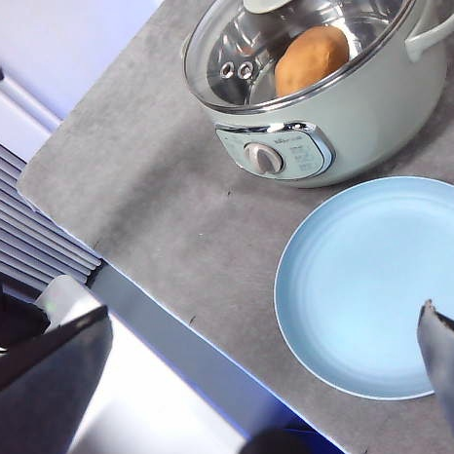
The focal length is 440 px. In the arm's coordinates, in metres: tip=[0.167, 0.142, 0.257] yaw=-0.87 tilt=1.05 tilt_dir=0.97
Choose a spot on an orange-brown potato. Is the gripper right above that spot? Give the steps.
Orange-brown potato: at (310, 57)
Going straight down, the gripper lands at: (403, 452)
Gap right in the image ≈ -0.015 m
Gap up in the image ≈ 0.332 m
Image right, in the arm's axes = (cos(yaw), sin(yaw)) = (cos(-0.87), sin(-0.87)) = (0.645, -0.764)
Image up, in the arm's axes = (-sin(yaw), cos(yaw)) = (0.764, 0.645)
Move = gap right × image right + gap up × image up = -0.015 × (0.645, -0.764) + 0.332 × (0.764, 0.645) = (0.244, 0.226) m
Target = tip + move = (0.167, 0.142) + (0.244, 0.226) = (0.411, 0.368) m
Distance to move = √(0.244² + 0.226²) = 0.333 m
Lined up (within 0.02 m)? 0.333 ≥ 0.02, so no
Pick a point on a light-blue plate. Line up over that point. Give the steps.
Light-blue plate: at (396, 283)
Going straight down, the gripper lands at: (403, 452)
Gap right in the image ≈ 0.018 m
Gap up in the image ≈ 0.130 m
Image right, in the arm's axes = (cos(yaw), sin(yaw)) = (cos(-0.87), sin(-0.87)) = (0.645, -0.764)
Image up, in the arm's axes = (-sin(yaw), cos(yaw)) = (0.764, 0.645)
Move = gap right × image right + gap up × image up = 0.018 × (0.645, -0.764) + 0.130 × (0.764, 0.645) = (0.111, 0.070) m
Target = tip + move = (0.167, 0.142) + (0.111, 0.070) = (0.278, 0.212) m
Distance to move = √(0.111² + 0.070²) = 0.131 m
Lined up before moving (within 0.02 m)? 0.131 ≥ 0.02, so no
